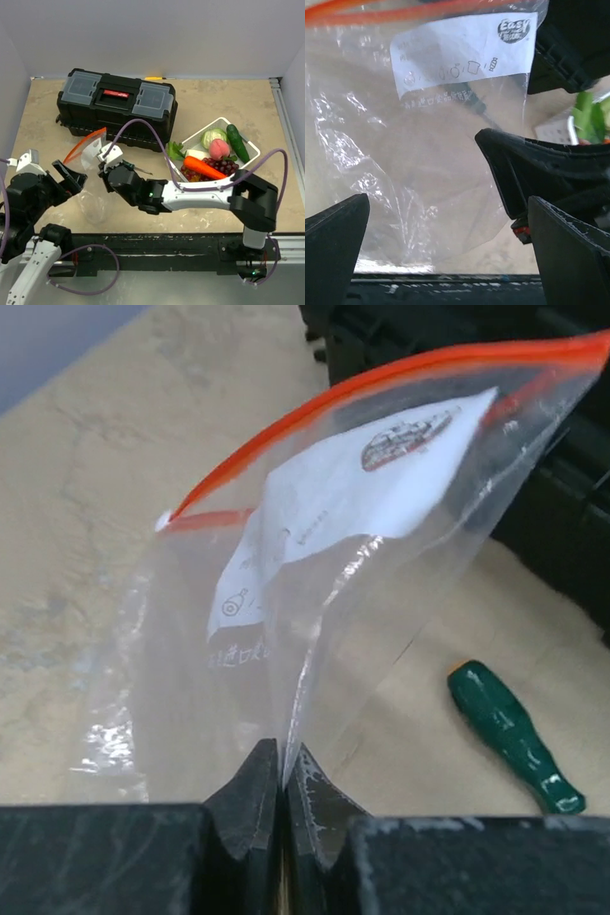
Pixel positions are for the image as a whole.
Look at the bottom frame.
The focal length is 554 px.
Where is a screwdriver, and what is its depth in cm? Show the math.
Position in the image: (515, 736)
Edges: (498, 757), (534, 727)
Span in pixels = sqrt((534 - 498)^2 + (757 - 727)^2) = 47 px
Real span ≈ 2.3 cm
Distance = focal length * real span / span in pixels = 554 * 2.3 / 47 = 27.1 cm
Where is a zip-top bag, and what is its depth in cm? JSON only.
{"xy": [340, 599], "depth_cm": 12.6}
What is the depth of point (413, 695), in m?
0.303
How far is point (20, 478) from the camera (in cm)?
41.1
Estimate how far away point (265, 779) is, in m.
0.105
